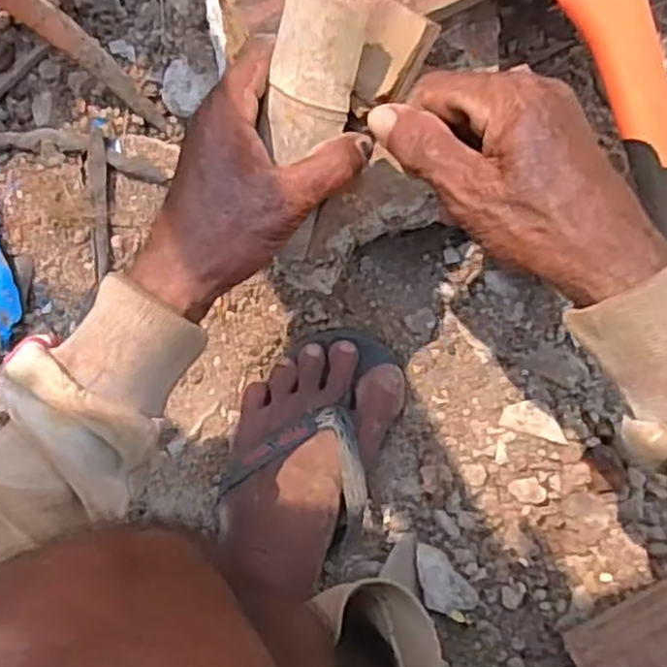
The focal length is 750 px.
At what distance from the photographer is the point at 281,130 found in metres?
0.377

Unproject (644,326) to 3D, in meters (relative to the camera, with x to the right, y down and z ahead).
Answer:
(0.122, -0.003, 0.315)

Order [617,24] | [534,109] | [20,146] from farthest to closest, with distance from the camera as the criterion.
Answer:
1. [20,146]
2. [617,24]
3. [534,109]

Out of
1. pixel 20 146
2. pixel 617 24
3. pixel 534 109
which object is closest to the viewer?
pixel 534 109

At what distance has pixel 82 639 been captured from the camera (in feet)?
0.469

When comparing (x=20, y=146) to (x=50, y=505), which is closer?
(x=50, y=505)

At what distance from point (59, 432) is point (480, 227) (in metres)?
0.210

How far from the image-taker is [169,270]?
1.154 feet

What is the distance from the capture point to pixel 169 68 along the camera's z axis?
20.94 inches

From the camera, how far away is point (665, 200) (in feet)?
1.575

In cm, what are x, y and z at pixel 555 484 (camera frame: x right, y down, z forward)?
(15.8, 10.9, 56.9)

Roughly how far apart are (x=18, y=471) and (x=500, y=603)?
38.0cm

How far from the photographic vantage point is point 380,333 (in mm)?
559

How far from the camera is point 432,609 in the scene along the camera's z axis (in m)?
0.575

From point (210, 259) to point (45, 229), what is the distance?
0.254 m

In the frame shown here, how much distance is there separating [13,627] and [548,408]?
46.7 cm

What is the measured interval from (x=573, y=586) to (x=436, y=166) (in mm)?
385

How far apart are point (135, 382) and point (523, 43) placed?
0.365 m

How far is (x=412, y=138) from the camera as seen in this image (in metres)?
0.347

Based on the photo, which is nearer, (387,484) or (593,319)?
(593,319)

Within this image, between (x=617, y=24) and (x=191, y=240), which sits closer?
(x=191, y=240)

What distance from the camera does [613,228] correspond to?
32.1 centimetres

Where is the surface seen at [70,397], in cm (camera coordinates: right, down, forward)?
(-12.0, 2.9, 33.1)
